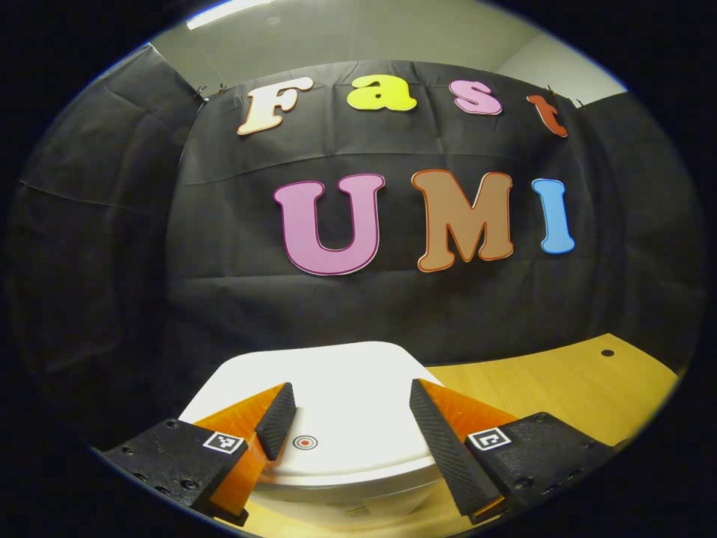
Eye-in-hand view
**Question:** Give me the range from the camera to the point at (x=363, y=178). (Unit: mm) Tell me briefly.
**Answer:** Roughly 608 mm from the viewpoint.

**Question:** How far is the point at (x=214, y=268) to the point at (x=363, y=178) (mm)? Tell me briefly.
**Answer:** ~554 mm

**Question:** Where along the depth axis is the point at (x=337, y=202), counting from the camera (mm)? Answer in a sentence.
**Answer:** That's 624 mm.

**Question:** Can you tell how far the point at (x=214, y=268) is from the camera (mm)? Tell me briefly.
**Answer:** About 661 mm.

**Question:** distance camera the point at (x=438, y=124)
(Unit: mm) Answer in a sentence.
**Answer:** It's about 579 mm away.

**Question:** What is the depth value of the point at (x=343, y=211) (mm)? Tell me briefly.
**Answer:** Somewhere near 626 mm.

